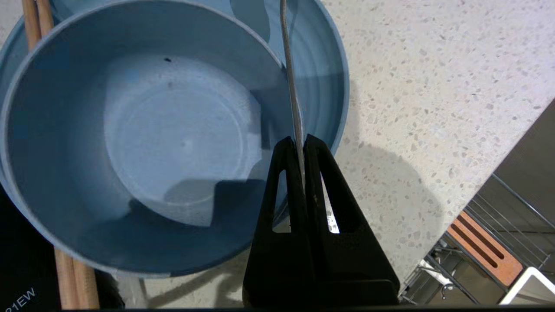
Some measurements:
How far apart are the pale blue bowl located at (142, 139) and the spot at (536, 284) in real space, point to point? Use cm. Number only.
60.6
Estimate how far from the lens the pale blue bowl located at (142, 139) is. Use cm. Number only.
17.0
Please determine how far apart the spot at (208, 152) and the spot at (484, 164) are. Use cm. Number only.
17.1
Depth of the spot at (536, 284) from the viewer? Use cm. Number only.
44.8
